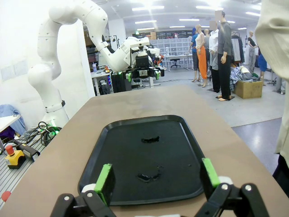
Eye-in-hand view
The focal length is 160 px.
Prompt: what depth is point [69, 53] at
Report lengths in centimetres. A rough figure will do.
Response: 172cm.

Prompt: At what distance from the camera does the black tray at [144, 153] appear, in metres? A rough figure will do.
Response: Looks like 0.37m.

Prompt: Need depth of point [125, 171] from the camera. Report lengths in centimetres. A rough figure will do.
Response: Around 32cm.

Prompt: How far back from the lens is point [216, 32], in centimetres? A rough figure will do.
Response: 290cm or so.

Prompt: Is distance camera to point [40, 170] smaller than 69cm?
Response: yep

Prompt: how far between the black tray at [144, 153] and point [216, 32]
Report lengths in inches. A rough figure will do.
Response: I'd say 136in.

